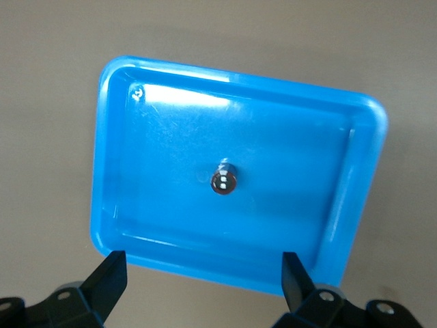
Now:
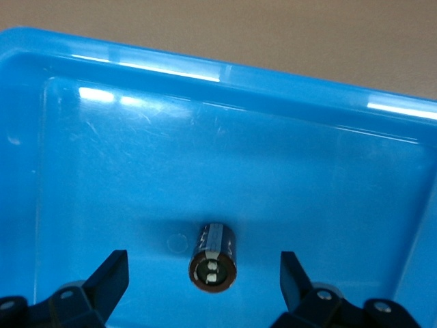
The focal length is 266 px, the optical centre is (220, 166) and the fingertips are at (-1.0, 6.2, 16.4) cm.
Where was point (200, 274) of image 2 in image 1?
[217, 184]
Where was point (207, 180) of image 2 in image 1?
[220, 138]
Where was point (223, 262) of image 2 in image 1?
[229, 177]
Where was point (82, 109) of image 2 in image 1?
[149, 98]
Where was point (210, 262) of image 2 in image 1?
[222, 177]
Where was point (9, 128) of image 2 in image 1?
[110, 112]
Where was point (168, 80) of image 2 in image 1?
[199, 81]
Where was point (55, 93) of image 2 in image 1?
[134, 89]
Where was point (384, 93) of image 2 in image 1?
[319, 87]
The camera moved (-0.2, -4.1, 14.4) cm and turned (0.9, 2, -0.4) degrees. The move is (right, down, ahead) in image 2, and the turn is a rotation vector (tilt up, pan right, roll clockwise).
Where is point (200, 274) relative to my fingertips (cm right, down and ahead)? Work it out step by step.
Match in image 1: (217, 184)
Lens distortion: small
Without the rotation = (217, 184) rotated by (-0.9, -2, 0.4) degrees = (208, 188)
Parallax in y = 188 - 274 = -86 px
Pixels from centre = 188 - 166 = 22 px
Depth = (focal length · move down - pixels from centre · move ahead) / parallax = (266 · (-4.1) - 22 · 14.4) / (-86) = (-1090.6 - 316.8) / (-86) = -1407.4 / (-86) = 16.4 cm
Right of the camera = (x - centre x) · depth / focal length = (200 - 220) · 16.4 / 266 = -1.2 cm
Down from the camera = (y - centre y) · depth / focal length = (274 - 166) · 16.4 / 266 = 6.7 cm
From the fingertips = (right, down, depth) - fingertips = (-1.2, 6.7, 16.4) - (-1.0, 6.2, 16.4) = (-0.2, 0.5, 0.0) cm
Would the fingertips close on that exact spot? yes
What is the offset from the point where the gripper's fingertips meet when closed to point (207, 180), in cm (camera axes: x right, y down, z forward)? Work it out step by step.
Match in image 1: (220, 138)
Lens distortion: small
Without the rotation = (220, 138) rotated by (-0.9, -2, 0.4) degrees = (211, 142)
Parallax in y = 142 - 180 = -38 px
Pixels from centre = 142 - 166 = -24 px
Depth = (focal length · move down - pixels from centre · move ahead) / parallax = (266 · (-4.1) - (-24) · 14.4) / (-38) = (-1090.6 - (-345.6)) / (-38) = -745 / (-38) = 19.6 cm
Right of the camera = (x - centre x) · depth / focal length = (207 - 220) · 19.6 / 266 = -1.0 cm
Down from the camera = (y - centre y) · depth / focal length = (180 - 166) · 19.6 / 266 = 1.0 cm
From the fingertips = (right, down, depth) - fingertips = (-1.0, 1.0, 19.6) - (-1.0, 6.2, 16.4) = (0.0, -5.2, 3.2) cm
Would the fingertips close on that exact spot? no
